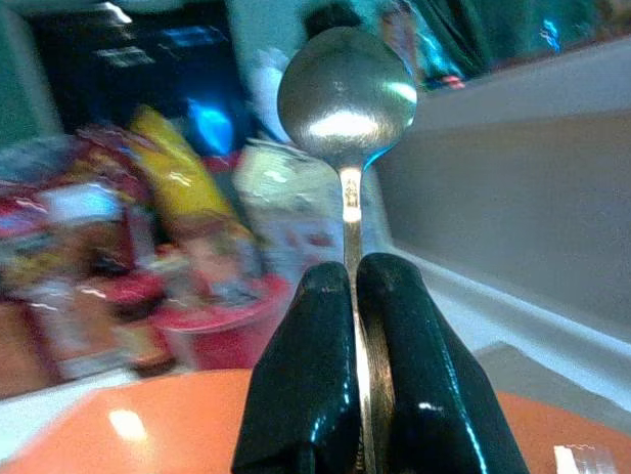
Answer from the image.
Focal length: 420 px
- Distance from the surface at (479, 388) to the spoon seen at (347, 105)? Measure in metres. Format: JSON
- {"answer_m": 0.090}
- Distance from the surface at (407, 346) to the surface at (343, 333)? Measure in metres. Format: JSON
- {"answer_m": 0.010}
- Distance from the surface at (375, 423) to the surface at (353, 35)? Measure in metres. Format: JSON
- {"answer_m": 0.115}
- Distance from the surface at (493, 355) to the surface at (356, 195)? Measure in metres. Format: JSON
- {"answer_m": 0.292}
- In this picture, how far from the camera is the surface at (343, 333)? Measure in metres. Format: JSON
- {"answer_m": 0.067}
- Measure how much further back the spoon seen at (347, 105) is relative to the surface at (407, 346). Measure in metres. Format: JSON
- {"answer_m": 0.062}
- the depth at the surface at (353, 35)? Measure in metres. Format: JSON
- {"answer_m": 0.133}
